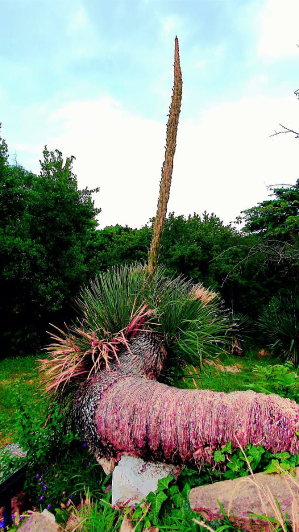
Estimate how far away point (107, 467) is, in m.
2.064
